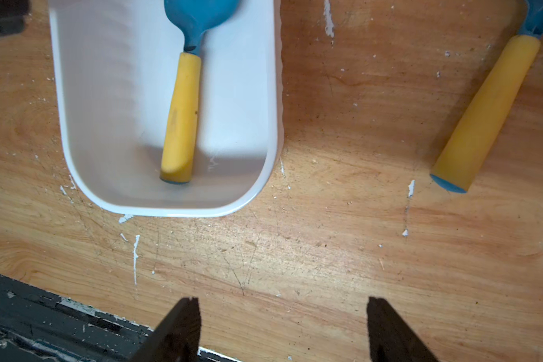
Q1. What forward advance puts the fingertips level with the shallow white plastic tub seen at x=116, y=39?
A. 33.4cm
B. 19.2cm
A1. B

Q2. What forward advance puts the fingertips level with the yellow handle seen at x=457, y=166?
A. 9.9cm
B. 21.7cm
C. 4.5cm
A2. A

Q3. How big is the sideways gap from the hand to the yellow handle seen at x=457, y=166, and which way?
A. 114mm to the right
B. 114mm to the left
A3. A

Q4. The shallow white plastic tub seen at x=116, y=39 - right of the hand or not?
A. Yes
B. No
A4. B

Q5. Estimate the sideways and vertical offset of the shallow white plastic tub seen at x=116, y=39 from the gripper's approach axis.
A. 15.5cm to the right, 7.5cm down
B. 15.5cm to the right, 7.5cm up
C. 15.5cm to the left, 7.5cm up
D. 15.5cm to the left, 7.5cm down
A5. C

